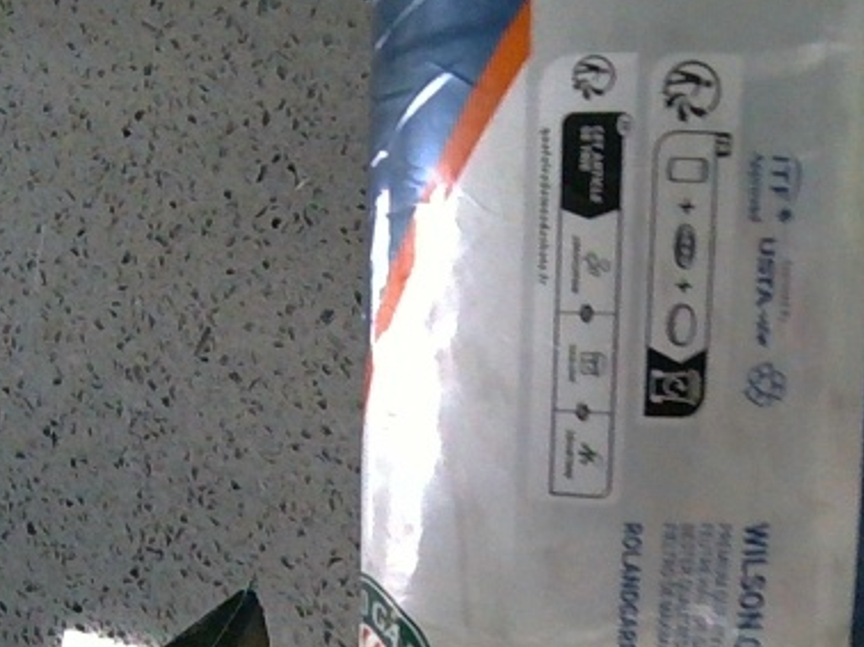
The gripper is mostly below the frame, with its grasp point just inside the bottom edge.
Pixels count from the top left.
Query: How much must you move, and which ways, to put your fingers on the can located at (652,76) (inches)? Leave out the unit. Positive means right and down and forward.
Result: 0.1, -2.1, 0.7
